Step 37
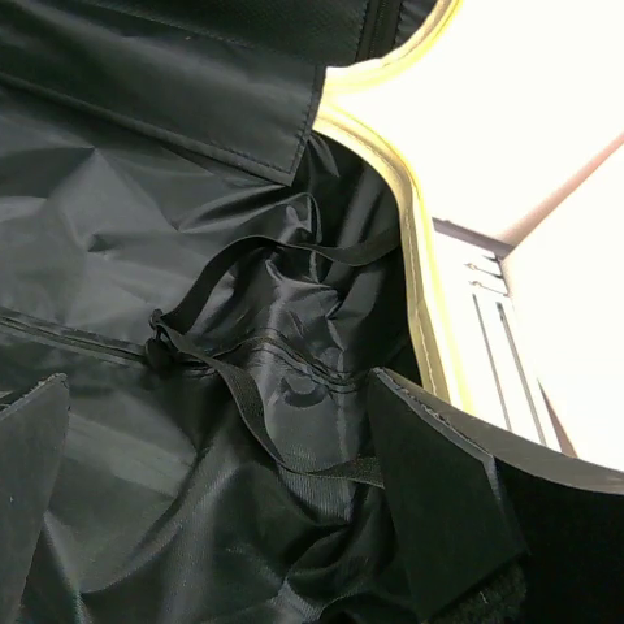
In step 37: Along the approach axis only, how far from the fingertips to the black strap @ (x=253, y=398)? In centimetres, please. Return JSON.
{"answer_cm": 4}
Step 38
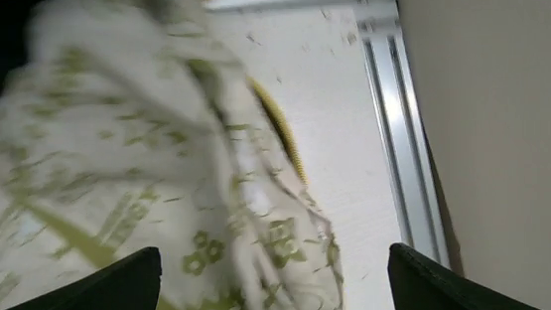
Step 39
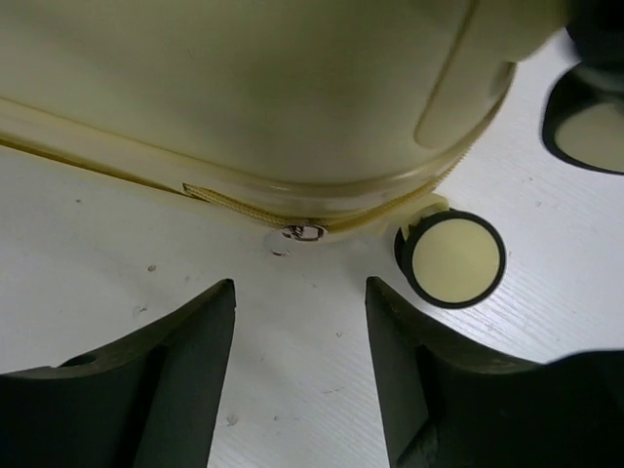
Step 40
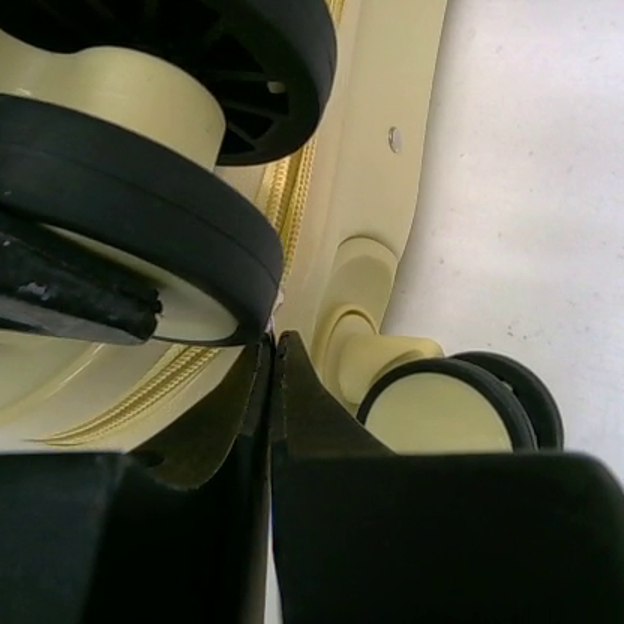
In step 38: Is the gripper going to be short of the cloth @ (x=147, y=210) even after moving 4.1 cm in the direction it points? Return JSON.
{"answer": true}
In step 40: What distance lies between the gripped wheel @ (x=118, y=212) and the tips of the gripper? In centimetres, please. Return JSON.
{"answer_cm": 9}
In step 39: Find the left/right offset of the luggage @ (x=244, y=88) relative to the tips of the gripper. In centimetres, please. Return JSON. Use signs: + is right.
{"right_cm": -1}
